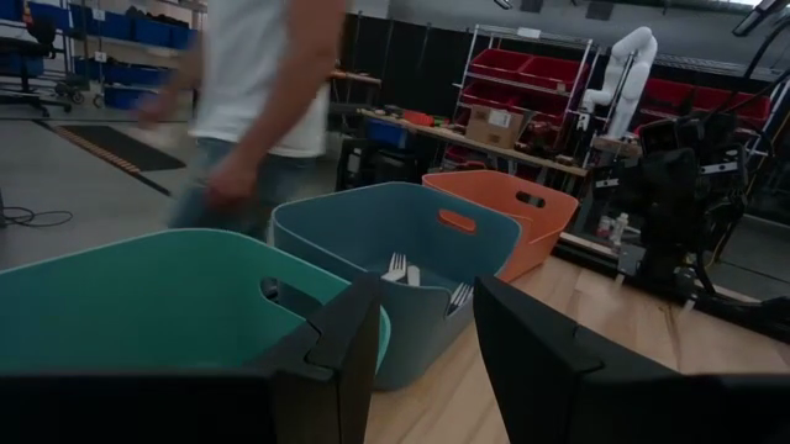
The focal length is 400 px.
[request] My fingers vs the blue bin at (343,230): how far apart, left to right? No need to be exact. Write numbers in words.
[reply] Left eight centimetres
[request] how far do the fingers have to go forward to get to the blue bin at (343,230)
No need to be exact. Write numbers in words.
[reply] Thirty-five centimetres
